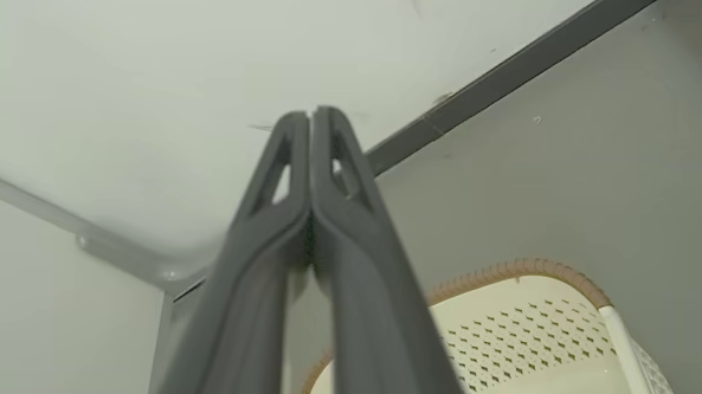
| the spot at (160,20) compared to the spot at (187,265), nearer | the spot at (160,20) |
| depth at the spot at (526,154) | 68.7 cm |
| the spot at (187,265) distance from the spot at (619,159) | 63.3 cm |
